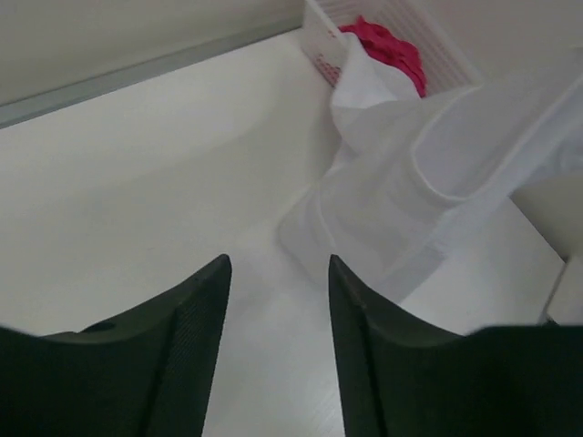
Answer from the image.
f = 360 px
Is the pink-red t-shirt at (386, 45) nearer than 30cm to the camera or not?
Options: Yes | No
No
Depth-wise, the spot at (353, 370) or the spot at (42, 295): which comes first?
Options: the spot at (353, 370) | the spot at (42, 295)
the spot at (353, 370)
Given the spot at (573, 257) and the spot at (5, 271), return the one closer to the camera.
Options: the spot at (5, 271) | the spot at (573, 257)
the spot at (5, 271)
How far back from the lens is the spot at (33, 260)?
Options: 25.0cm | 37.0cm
37.0cm
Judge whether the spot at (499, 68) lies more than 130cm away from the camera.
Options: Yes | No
No
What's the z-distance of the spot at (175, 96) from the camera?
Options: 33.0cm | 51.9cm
51.9cm
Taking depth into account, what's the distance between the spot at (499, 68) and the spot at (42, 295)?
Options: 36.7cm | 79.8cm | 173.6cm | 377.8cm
79.8cm
